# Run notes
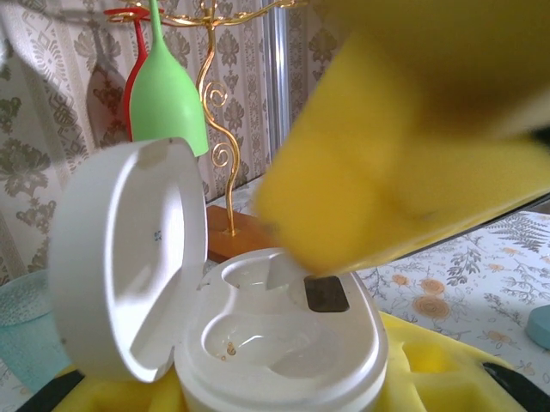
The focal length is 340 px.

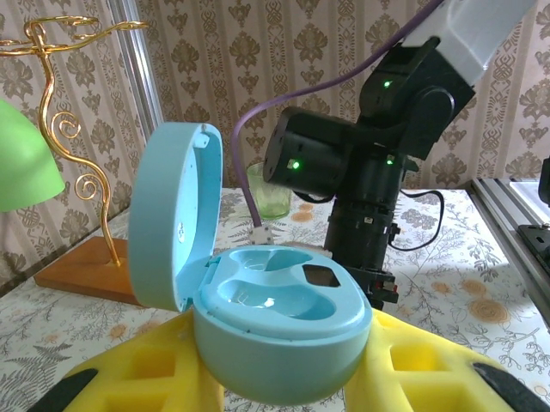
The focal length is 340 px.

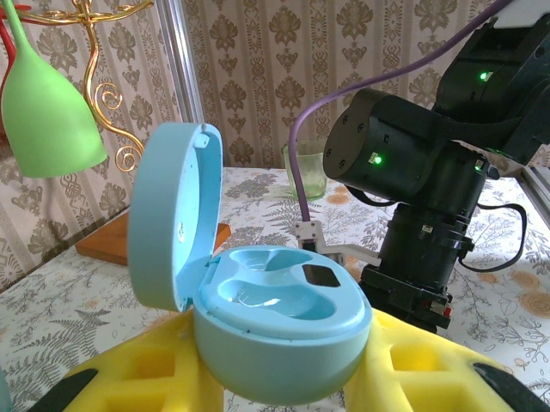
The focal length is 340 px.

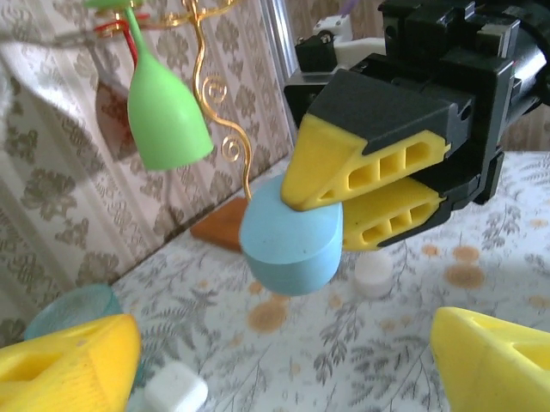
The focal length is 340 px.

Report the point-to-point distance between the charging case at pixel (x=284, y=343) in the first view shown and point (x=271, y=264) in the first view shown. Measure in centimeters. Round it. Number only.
3
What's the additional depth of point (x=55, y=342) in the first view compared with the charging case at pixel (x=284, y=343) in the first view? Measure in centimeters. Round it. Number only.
20
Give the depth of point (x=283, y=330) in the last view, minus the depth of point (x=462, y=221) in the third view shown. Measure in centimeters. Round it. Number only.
10
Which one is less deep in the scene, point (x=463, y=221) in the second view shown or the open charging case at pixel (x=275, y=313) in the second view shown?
open charging case at pixel (x=275, y=313) in the second view shown
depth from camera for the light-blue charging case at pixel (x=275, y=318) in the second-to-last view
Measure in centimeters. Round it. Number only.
7
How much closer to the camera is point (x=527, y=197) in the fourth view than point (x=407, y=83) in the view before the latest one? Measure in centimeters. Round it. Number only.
20
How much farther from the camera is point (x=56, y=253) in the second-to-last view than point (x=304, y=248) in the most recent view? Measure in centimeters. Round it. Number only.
42
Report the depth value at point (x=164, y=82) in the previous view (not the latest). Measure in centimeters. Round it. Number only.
76
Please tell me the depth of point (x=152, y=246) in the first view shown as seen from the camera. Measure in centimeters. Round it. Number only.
8
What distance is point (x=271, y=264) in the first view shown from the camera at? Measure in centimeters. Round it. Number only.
9
